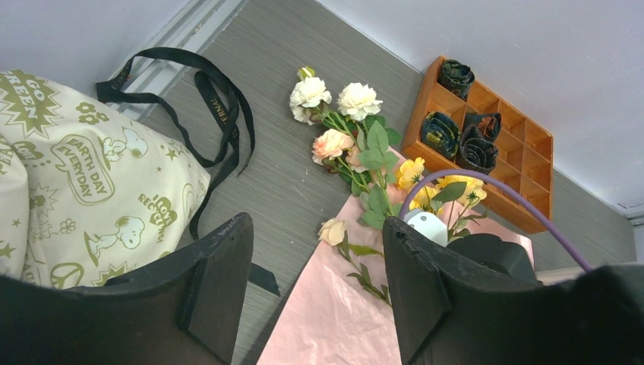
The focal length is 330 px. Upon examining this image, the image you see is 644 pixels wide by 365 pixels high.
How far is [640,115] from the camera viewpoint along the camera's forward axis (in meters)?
0.66

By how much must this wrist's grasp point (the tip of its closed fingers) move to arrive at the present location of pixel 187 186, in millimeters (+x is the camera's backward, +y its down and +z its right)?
(-235, -16, -154)

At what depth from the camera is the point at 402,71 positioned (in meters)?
0.72

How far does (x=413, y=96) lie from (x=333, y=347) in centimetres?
51.4

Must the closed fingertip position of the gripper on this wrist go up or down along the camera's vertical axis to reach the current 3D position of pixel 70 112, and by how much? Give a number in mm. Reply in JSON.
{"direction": "up", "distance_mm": 87}

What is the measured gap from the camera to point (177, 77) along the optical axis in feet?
1.67

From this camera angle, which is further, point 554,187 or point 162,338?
point 554,187

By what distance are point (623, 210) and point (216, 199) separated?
103.6 cm

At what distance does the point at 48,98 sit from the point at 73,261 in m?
0.16

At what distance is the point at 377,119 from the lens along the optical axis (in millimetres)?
553

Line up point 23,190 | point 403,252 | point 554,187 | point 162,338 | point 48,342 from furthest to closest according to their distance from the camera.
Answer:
point 554,187 → point 23,190 → point 403,252 → point 162,338 → point 48,342

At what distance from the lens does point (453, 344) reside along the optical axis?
7.0 cm

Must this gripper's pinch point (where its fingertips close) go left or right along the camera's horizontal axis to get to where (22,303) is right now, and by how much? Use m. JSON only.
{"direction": "left", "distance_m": 0.033}

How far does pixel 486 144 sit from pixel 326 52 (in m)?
0.36

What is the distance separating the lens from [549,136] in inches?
30.34

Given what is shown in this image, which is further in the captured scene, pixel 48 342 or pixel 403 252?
pixel 403 252

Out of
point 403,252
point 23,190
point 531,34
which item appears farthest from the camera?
point 531,34

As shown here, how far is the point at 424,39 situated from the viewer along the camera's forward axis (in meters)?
0.70

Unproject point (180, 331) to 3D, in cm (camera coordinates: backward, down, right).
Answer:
(-7.4, 3.3, -3.2)

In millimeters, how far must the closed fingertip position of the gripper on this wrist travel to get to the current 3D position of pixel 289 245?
342

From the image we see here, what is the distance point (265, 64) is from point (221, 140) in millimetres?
175

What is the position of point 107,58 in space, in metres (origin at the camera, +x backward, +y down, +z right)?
(-0.475, -0.184, -0.313)

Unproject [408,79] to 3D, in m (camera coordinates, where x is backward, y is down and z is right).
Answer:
(-0.713, -0.229, 0.190)

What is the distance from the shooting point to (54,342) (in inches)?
1.72

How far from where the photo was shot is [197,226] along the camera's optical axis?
0.43 m

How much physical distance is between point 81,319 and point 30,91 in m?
0.34
